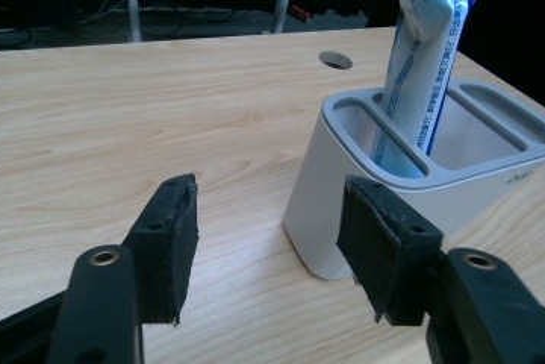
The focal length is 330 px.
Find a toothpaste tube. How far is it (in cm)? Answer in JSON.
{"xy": [432, 18], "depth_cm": 15.2}
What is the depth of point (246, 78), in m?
0.403
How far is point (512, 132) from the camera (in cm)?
19.6
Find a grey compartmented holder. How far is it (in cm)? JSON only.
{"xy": [495, 141], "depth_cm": 20.6}
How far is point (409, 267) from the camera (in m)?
0.071
